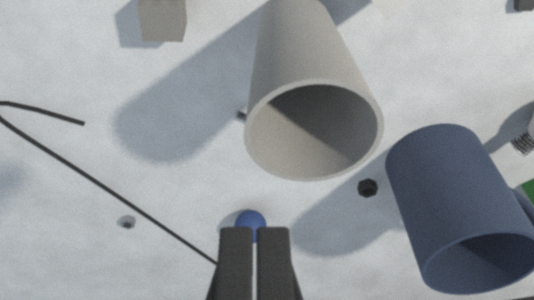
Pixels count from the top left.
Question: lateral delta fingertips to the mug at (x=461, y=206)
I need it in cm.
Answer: Right: 13.8 cm

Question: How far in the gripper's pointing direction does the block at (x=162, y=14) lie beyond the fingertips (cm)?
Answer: 16.6 cm

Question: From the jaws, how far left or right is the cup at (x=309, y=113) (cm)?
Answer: Right: 3.1 cm

